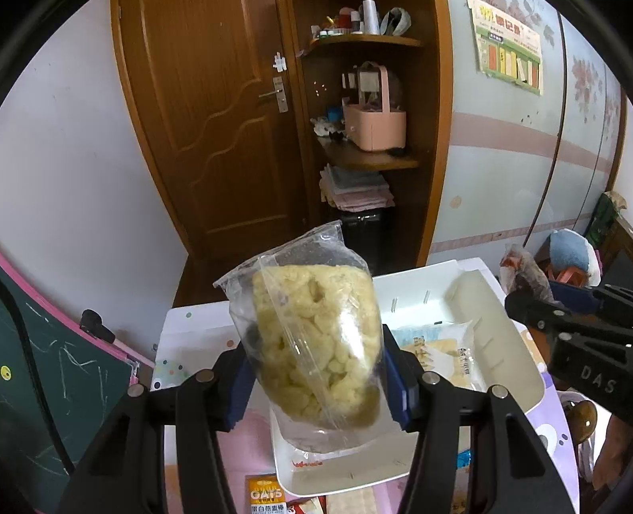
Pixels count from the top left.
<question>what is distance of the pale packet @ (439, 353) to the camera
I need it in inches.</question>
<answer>around 11.2 in</answer>
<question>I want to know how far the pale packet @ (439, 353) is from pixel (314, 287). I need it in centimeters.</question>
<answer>around 28.1 cm</answer>
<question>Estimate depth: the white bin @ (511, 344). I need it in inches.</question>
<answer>around 9.2 in</answer>
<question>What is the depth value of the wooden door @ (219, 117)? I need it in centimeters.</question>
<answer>around 102.8 cm</answer>
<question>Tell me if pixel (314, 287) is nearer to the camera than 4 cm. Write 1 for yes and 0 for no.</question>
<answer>0</answer>
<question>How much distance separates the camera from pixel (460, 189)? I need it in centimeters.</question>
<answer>around 76.5 cm</answer>
